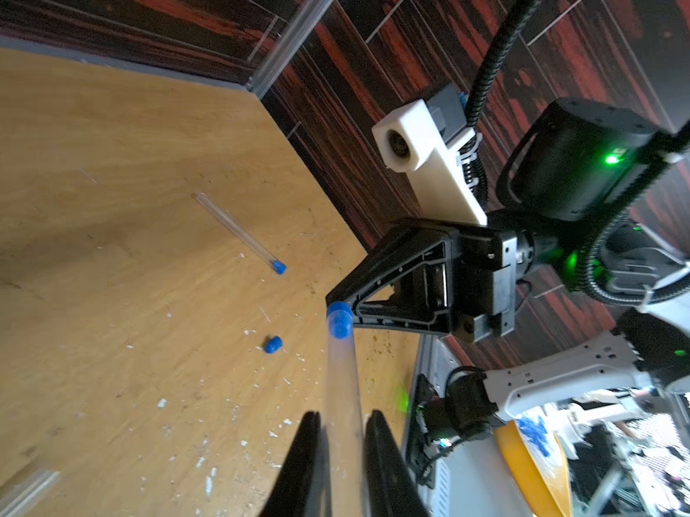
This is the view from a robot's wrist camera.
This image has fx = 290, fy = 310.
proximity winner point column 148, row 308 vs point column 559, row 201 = point column 559, row 201
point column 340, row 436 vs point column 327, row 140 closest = point column 340, row 436
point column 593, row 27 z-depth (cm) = 53.5
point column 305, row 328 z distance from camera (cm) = 45.3
